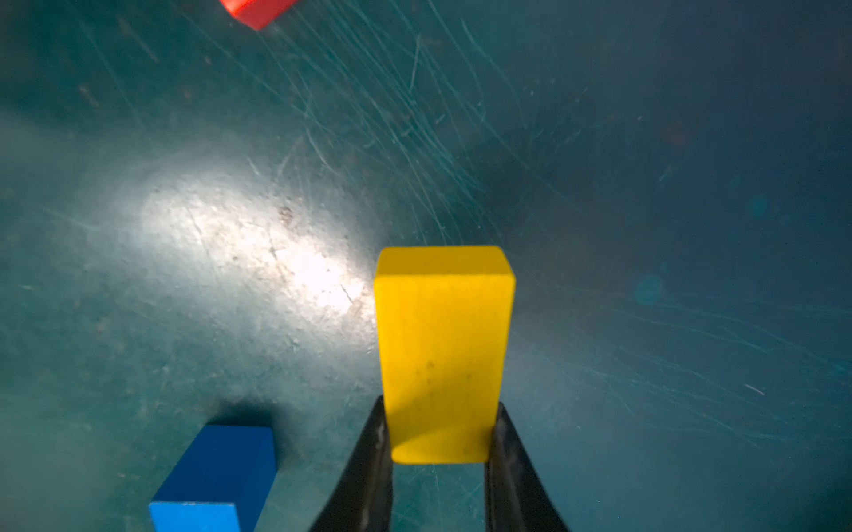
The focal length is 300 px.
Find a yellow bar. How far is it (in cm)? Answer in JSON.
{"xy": [445, 291], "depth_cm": 5.9}
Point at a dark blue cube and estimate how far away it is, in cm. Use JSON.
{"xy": [214, 490], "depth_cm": 10.8}
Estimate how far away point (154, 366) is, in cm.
12.0
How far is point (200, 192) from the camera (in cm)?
9.9
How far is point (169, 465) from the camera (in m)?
0.138
